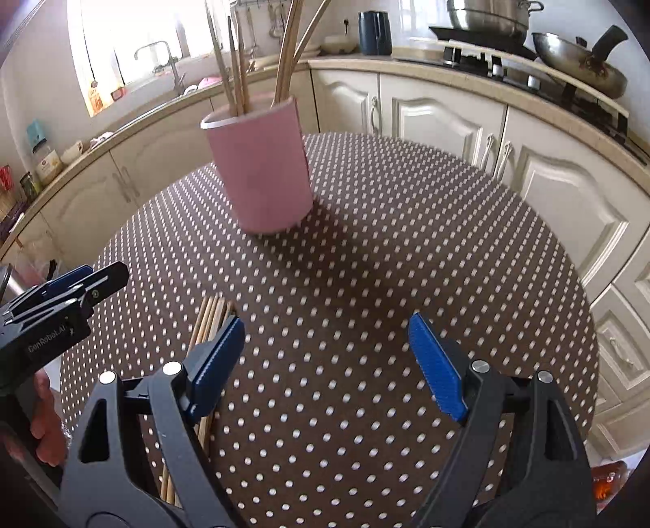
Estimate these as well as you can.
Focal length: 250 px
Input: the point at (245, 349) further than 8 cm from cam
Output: Yep
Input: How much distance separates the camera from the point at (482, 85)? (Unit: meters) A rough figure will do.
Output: 0.38
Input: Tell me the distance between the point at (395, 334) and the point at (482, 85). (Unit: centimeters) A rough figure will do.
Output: 56
